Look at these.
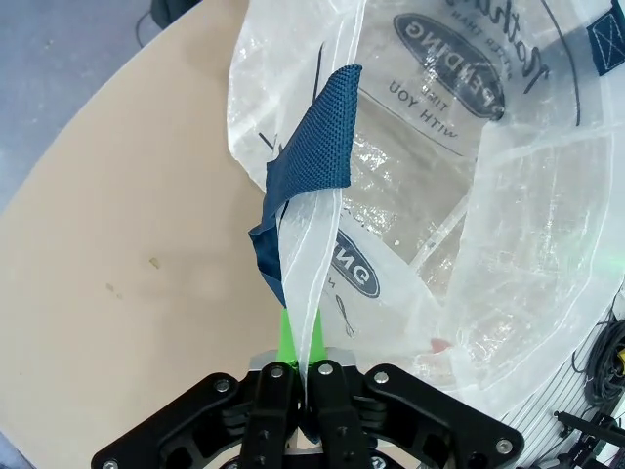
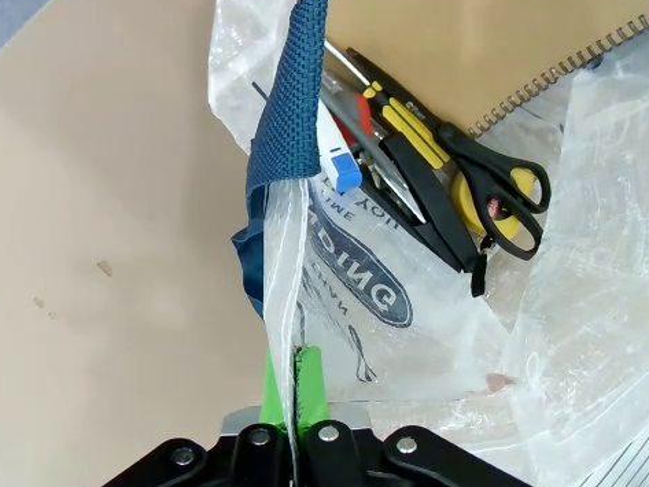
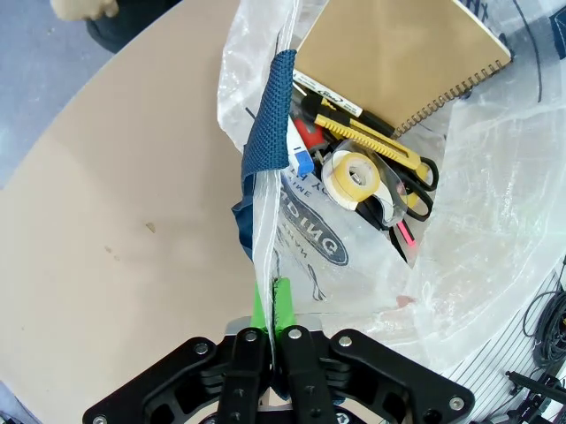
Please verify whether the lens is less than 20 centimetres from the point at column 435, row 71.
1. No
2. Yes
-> 2
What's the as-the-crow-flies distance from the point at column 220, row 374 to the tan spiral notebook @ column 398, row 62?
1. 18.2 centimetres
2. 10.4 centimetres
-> 1
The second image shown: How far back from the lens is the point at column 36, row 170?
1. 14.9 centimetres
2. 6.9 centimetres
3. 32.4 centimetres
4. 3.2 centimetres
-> 3
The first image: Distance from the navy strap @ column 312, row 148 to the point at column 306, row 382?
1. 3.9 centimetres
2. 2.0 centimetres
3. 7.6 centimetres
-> 3
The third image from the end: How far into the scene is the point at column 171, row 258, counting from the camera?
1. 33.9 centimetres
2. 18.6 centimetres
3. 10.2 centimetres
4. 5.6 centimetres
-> 1
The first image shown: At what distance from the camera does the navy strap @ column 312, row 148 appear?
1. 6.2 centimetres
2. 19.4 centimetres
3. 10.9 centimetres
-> 3
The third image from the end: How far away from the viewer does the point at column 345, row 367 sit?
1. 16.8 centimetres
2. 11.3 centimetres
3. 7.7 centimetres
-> 2
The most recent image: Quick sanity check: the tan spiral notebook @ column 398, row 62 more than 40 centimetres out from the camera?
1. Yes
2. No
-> 2
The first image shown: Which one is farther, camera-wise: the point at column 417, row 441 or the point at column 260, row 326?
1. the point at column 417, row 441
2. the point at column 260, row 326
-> 2
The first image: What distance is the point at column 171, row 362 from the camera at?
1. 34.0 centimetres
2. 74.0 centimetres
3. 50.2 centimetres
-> 1
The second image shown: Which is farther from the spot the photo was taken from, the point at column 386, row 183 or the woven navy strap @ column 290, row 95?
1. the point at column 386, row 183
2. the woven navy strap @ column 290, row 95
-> 1
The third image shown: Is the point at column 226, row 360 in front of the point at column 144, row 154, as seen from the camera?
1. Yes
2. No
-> 1
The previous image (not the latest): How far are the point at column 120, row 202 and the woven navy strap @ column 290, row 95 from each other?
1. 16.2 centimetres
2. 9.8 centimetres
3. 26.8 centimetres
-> 3
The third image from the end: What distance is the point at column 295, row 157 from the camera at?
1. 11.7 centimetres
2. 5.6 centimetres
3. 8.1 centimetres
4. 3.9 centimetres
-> 1
